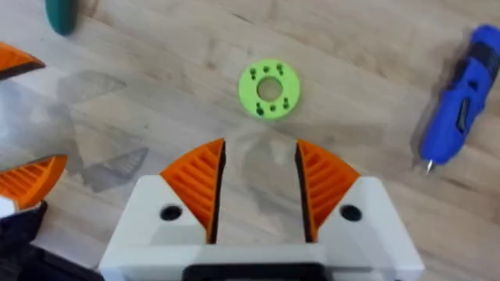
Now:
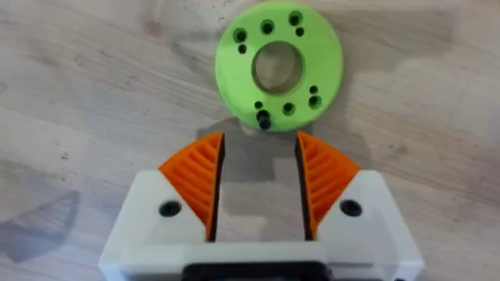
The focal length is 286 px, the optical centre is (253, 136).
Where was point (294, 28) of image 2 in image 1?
[278, 71]
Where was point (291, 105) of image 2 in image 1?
[274, 106]
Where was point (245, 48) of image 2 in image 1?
[254, 77]
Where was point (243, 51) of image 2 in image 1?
[253, 79]
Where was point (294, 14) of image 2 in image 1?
[279, 64]
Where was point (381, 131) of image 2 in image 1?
[322, 128]
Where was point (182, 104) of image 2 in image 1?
[218, 104]
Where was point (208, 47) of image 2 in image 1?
[237, 77]
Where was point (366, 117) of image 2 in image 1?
[313, 120]
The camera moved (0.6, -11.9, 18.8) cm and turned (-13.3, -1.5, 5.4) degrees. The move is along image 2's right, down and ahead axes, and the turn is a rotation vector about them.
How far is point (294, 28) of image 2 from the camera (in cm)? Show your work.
In image 1: (278, 71)
Lens distortion: small
With the camera's turn undone = (278, 71) rotated by (13.3, 1.5, -5.4) degrees = (278, -7)
Shift in y = -7 - 28 = -35 px
Pixels from centre = -7 - 136 = -143 px
Depth = (focal length * move down - pixels from centre * move ahead) / shift = (286 * (-11.9) - (-143) * 18.8) / (-35) = (-3403.4 - (-2688.4)) / (-35) = -715 / (-35) = 20.4 cm
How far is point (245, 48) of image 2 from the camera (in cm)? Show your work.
In image 1: (254, 77)
Lens distortion: small
With the camera's turn undone = (254, 77) rotated by (13.3, 1.5, -5.4) degrees = (253, 3)
Shift in y = 3 - 48 = -45 px
Pixels from centre = 3 - 136 = -133 px
Depth = (focal length * move down - pixels from centre * move ahead) / shift = (286 * (-11.9) - (-133) * 18.8) / (-45) = (-3403.4 - (-2500.4)) / (-45) = -903 / (-45) = 20.1 cm
